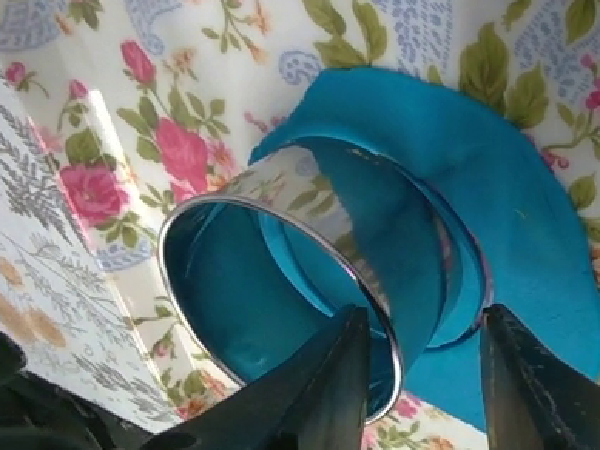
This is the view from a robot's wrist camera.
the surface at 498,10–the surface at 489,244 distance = 2 in
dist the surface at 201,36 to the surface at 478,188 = 3 in
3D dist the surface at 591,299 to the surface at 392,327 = 2 in
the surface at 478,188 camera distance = 6 in
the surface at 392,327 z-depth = 6 in
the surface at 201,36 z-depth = 7 in
